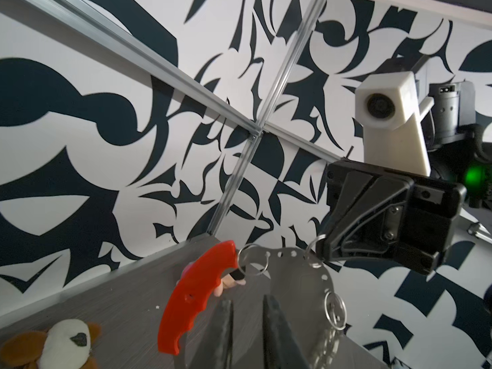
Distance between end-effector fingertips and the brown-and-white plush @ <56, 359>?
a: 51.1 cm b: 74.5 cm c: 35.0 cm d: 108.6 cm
c
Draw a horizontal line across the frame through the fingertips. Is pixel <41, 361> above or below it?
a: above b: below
b
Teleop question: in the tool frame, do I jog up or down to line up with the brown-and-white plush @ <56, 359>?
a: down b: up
a
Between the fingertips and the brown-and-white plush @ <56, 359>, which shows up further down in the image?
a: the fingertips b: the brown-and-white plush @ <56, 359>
b
